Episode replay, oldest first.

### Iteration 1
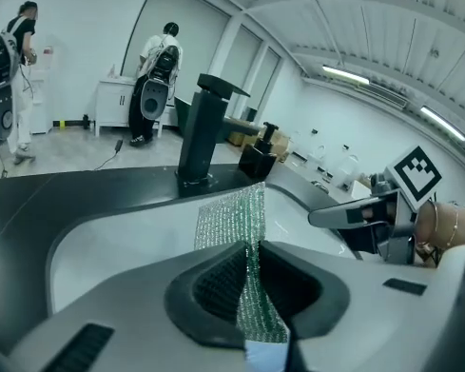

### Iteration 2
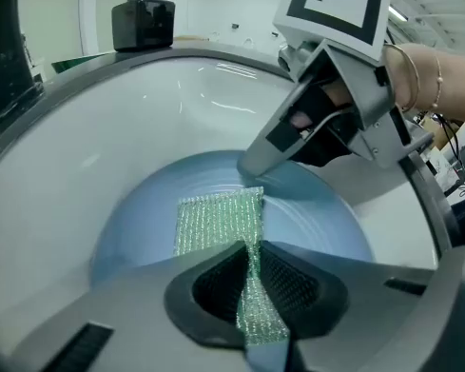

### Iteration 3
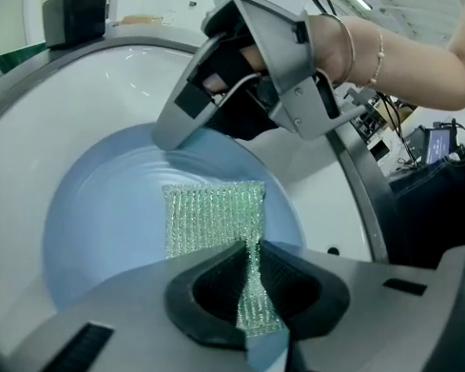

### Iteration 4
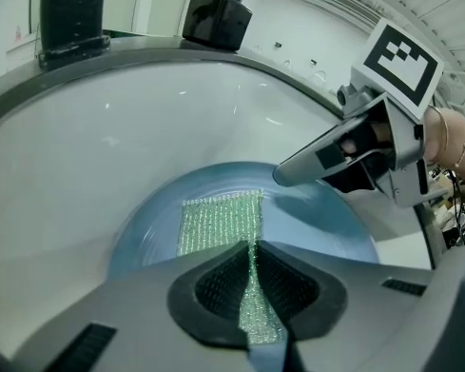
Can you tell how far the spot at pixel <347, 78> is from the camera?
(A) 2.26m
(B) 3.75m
A
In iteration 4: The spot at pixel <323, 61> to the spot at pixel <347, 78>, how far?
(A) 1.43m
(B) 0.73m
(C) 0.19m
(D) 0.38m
B
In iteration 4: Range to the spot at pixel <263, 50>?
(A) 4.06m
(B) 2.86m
B
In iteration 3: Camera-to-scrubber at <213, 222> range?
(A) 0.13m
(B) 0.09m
A
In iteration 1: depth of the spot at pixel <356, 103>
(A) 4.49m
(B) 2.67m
B
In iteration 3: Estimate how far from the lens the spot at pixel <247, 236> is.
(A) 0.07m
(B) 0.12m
B
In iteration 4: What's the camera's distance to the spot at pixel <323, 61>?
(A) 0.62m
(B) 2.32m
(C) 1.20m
B
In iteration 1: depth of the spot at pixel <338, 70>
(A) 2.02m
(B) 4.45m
A
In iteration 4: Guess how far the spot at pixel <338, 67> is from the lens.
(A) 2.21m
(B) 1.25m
A
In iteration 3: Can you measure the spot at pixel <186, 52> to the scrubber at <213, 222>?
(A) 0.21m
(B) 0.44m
A
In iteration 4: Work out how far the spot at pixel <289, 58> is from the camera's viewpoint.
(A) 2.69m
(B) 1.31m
A
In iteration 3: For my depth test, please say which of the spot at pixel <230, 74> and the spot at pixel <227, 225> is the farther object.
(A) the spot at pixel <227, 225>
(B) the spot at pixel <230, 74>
A
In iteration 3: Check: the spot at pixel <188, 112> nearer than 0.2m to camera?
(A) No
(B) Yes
B
